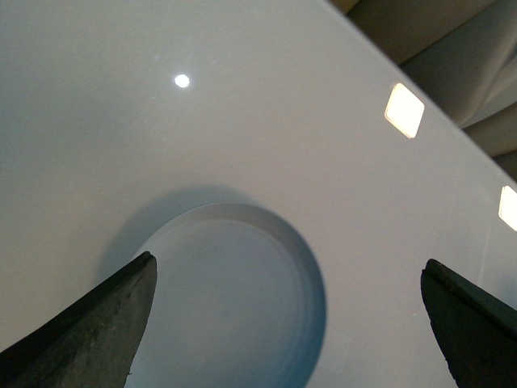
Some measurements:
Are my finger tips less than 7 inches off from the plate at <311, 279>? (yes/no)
No

